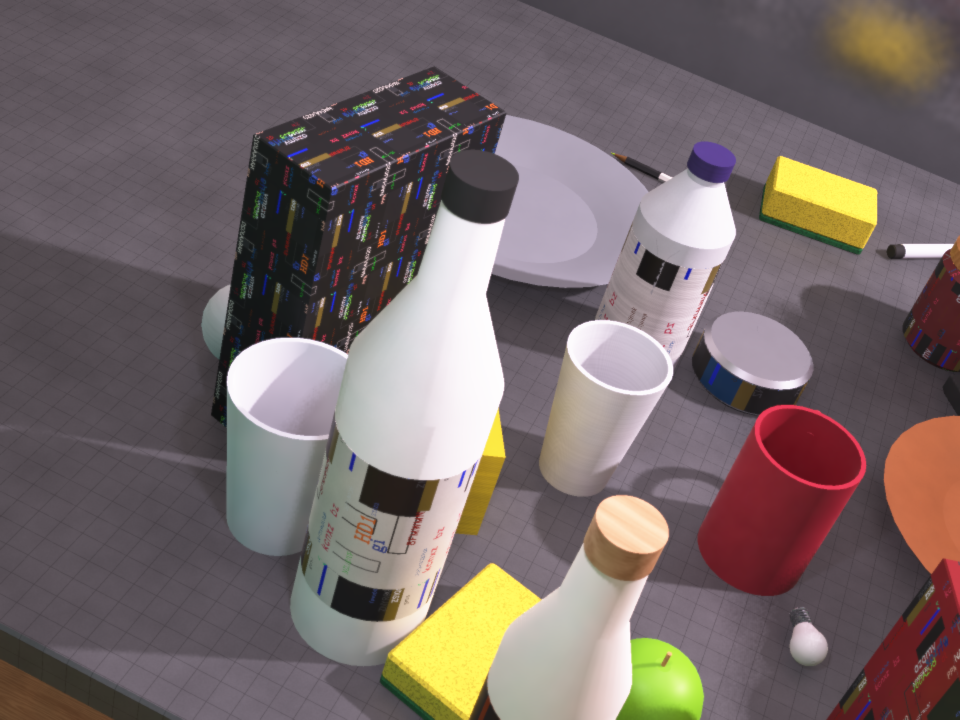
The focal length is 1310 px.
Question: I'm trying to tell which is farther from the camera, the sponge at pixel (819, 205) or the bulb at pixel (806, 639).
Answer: The sponge

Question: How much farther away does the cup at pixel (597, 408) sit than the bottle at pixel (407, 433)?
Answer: ~19.4 cm

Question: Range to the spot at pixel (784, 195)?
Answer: ~114.8 cm

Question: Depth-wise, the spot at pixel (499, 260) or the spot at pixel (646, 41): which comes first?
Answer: The spot at pixel (499, 260)

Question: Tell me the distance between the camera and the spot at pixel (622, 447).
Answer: ~82.4 cm

